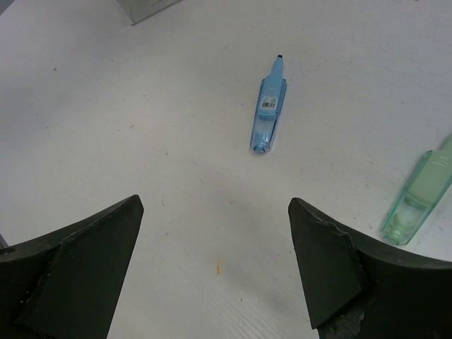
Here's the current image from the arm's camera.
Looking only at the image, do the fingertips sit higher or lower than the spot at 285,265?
Higher
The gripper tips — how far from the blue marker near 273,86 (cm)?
About 18.1cm
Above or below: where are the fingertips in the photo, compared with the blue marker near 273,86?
Below
